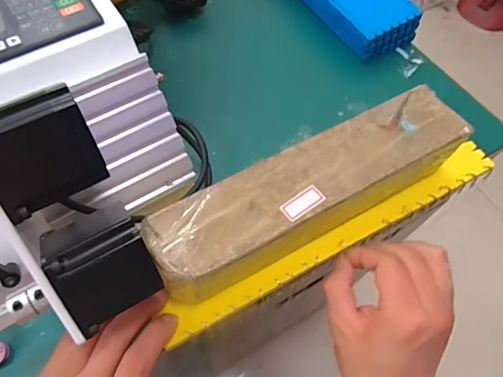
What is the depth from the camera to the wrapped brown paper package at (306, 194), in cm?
32.8
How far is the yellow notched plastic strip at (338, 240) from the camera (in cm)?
35.4
